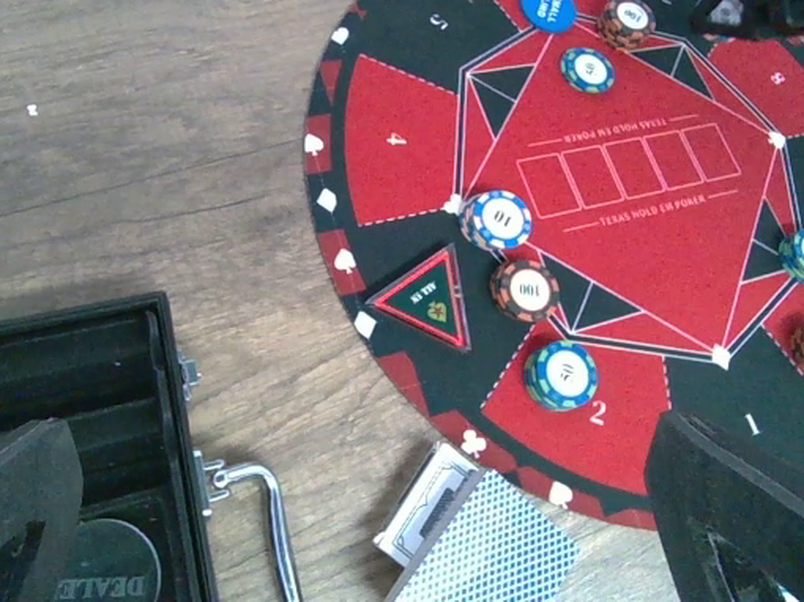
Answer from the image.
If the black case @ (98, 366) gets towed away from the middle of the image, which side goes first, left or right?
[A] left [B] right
A
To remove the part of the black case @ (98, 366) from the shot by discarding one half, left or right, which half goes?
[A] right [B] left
B
